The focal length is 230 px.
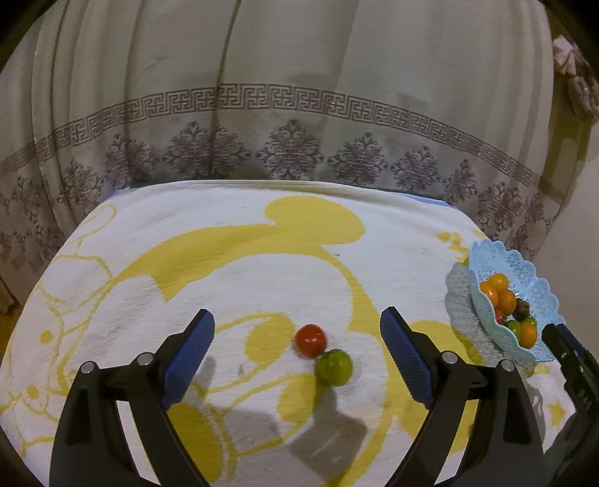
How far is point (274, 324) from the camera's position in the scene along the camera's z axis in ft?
0.689

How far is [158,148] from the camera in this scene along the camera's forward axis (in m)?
0.390

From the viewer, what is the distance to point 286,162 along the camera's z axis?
0.469 metres

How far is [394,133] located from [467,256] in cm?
29.5

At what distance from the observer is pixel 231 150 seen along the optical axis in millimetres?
414

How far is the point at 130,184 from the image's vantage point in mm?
427

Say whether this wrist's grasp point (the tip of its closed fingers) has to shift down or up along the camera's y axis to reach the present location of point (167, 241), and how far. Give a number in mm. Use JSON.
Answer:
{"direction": "up", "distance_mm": 42}

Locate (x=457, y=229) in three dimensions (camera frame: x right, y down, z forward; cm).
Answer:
(30.2, -3.3, 35.7)

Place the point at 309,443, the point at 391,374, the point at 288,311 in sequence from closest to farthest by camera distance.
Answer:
the point at 309,443 < the point at 391,374 < the point at 288,311

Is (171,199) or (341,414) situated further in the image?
(171,199)

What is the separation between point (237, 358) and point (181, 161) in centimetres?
42.2

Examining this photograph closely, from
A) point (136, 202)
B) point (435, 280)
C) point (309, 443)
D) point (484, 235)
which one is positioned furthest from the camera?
point (484, 235)

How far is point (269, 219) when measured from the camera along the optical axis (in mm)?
328

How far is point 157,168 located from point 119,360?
1.370ft

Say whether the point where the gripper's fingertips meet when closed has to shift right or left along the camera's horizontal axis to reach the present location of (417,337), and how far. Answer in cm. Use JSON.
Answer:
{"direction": "right", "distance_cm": 5.2}

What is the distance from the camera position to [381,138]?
429mm

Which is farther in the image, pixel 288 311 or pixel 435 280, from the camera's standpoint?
pixel 435 280

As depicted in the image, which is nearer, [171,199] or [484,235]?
[171,199]

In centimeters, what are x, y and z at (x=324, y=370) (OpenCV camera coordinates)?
(2.2, 9.7, 16.2)

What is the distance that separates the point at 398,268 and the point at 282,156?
32.2cm

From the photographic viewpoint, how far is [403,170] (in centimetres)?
49.2

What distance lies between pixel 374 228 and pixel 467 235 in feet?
0.654

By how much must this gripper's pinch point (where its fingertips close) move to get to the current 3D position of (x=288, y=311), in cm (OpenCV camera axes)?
(-0.8, 3.0, 9.2)

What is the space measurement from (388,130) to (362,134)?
0.062m

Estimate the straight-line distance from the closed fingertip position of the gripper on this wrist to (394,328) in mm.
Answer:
57

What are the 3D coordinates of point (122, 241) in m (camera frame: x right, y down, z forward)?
(-0.241, -0.008, 0.251)

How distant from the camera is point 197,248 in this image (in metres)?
0.261
